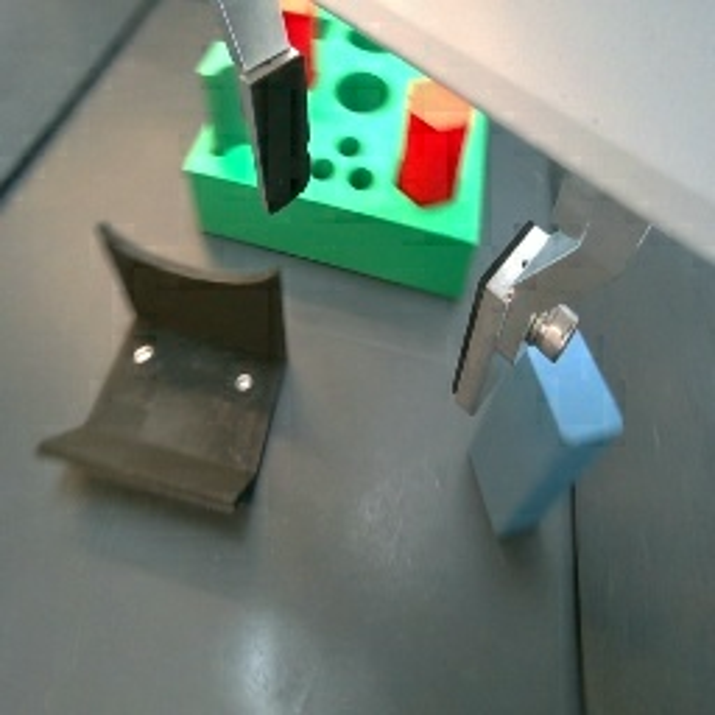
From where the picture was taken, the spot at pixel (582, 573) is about 0.261 m away.
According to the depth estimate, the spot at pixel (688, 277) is 0.288 m from the camera.
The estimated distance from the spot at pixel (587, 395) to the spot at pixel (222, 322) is 0.229 m.
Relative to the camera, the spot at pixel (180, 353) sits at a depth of 0.317 m.
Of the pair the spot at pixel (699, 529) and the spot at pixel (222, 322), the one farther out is the spot at pixel (222, 322).
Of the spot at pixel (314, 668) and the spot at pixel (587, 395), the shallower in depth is the spot at pixel (587, 395).
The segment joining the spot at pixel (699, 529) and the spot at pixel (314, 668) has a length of 0.214 m.
